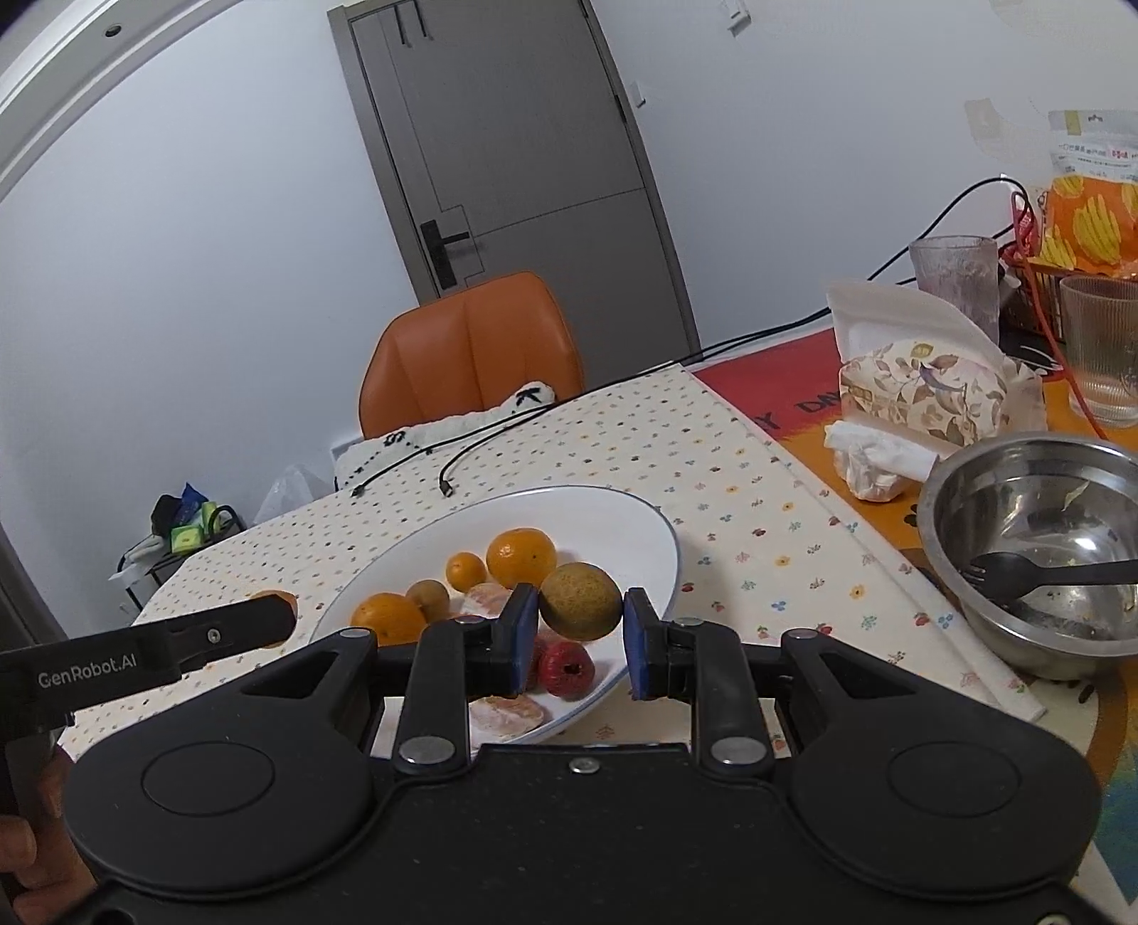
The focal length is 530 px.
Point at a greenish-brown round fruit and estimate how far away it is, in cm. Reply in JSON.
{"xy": [582, 605], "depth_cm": 12.7}
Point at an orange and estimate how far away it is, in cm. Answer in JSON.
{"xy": [523, 553], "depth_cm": 28.9}
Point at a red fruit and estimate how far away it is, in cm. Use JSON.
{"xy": [567, 672], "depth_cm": 21.4}
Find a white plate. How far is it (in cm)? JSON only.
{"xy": [606, 528], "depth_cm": 30.3}
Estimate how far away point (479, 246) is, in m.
1.63
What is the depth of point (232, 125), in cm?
126.9
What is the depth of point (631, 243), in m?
1.72
